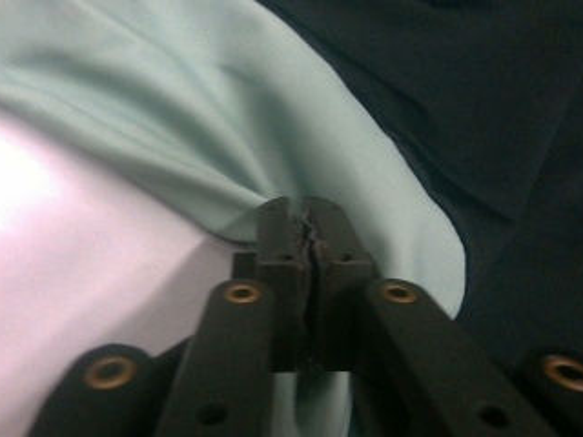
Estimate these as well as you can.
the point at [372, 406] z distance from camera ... 7.2 cm
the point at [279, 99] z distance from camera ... 12.7 cm
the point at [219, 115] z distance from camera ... 12.3 cm
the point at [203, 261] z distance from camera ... 11.4 cm
